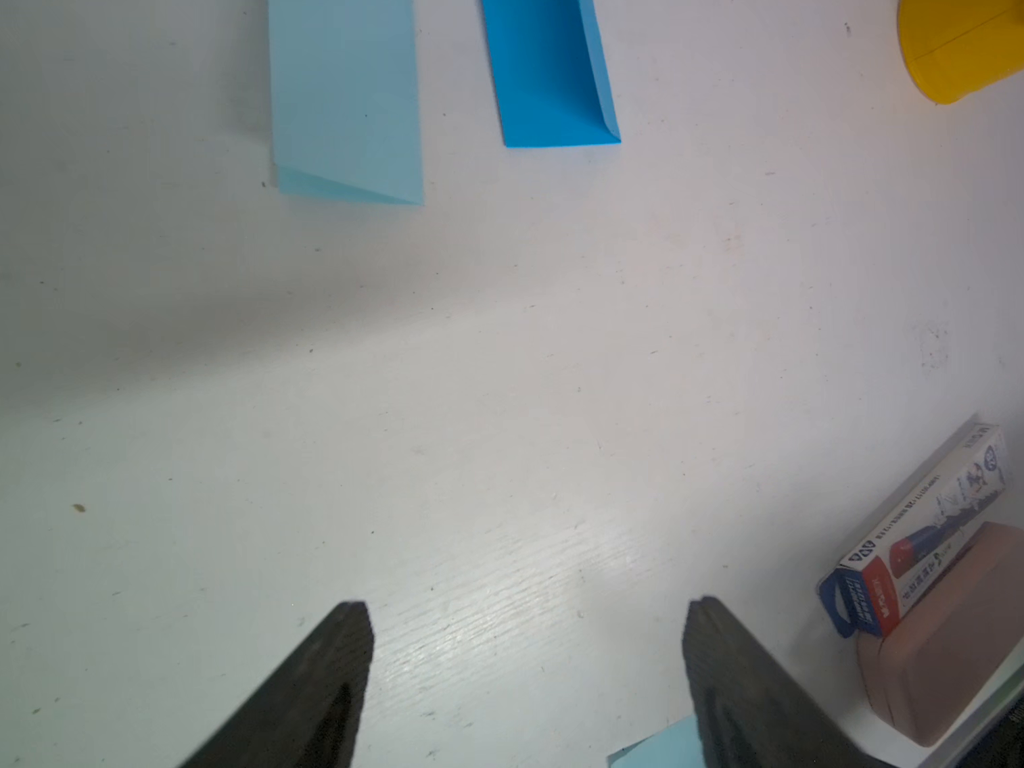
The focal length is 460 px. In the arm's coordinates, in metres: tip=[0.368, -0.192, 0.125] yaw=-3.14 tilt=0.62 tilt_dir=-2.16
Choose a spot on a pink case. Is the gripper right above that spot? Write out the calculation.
Pink case: at (952, 635)
Where the gripper would land: (435, 492)
Error right in the image ≈ 0.334 m
Error up in the image ≈ -0.112 m
Image right, in the arm's axes = (cos(yaw), sin(yaw)) = (cos(-3.14), sin(-3.14)) = (-1.000, -0.002)
Image up, in the arm's axes = (-sin(yaw), cos(yaw)) = (0.002, -1.000)
Move = error right × image right + error up × image up = 0.334 × (-1.000, -0.002) + (-0.112) × (0.002, -1.000) = (-0.334, 0.111) m
New position = tip + move = (0.368, -0.192) + (-0.334, 0.111) = (0.034, -0.081) m
Distance to move = √((-0.334)² + 0.111²) = 0.352 m
Lined up (within 0.02 m)? 0.352 ≥ 0.02, so no
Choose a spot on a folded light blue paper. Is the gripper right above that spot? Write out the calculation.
Folded light blue paper: at (343, 83)
Where the gripper would land: (435, 492)
Error right in the image ≈ -0.040 m
Error up in the image ≈ 0.149 m
Image right, in the arm's axes = (cos(yaw), sin(yaw)) = (cos(-3.14), sin(-3.14)) = (-1.000, -0.002)
Image up, in the arm's axes = (-sin(yaw), cos(yaw)) = (0.002, -1.000)
Move = error right × image right + error up × image up = -0.040 × (-1.000, -0.002) + 0.149 × (0.002, -1.000) = (0.040, -0.149) m
New position = tip + move = (0.368, -0.192) + (0.040, -0.149) = (0.408, -0.341) m
Distance to move = √(0.040² + (-0.149)²) = 0.154 m
Lined up (within 0.02 m)? 0.154 ≥ 0.02, so no
